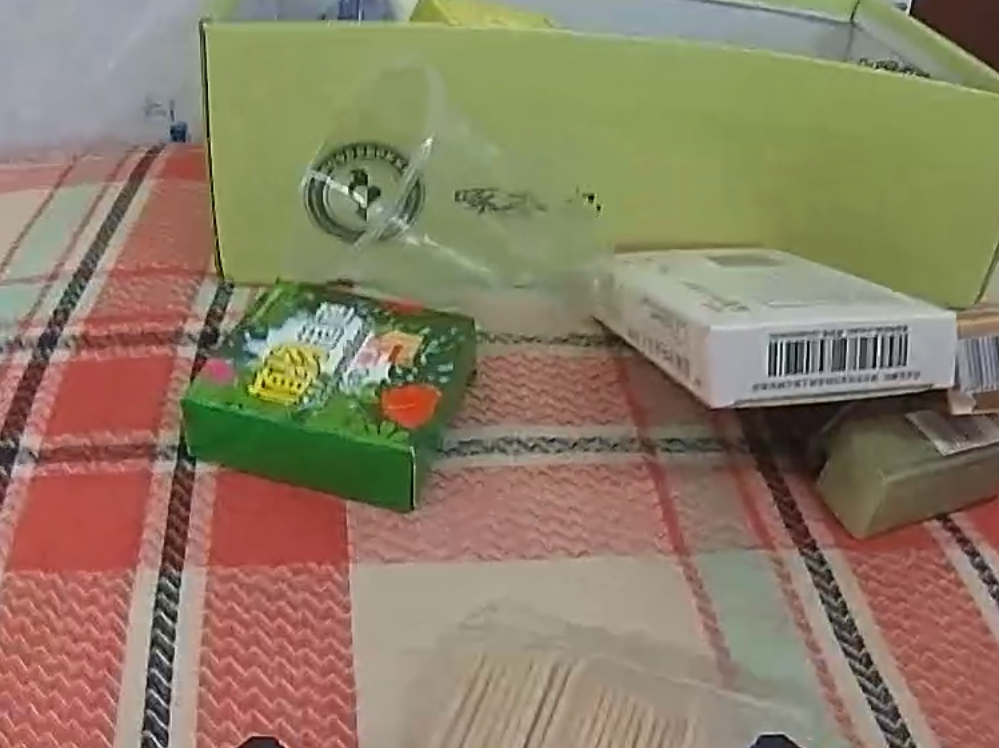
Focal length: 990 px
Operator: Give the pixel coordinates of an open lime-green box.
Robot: (624, 142)
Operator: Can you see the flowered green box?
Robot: yes
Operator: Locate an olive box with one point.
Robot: (918, 462)
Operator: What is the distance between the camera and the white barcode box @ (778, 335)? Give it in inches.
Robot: around 8.1 inches
